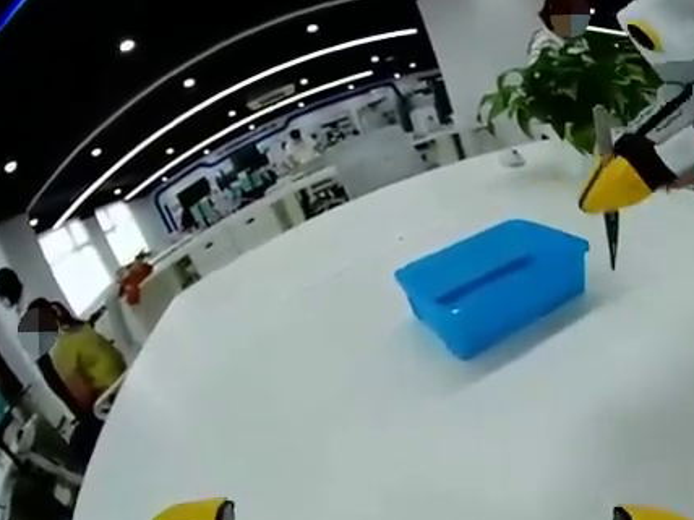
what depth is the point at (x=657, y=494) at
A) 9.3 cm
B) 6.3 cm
A) 9.3 cm
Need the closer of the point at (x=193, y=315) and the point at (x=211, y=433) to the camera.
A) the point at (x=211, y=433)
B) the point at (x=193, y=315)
A) the point at (x=211, y=433)
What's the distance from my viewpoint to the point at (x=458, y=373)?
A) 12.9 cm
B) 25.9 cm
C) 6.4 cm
B) 25.9 cm
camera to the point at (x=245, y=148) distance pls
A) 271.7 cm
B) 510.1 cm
B) 510.1 cm
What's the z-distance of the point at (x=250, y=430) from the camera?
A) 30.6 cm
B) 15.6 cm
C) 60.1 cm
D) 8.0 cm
A) 30.6 cm
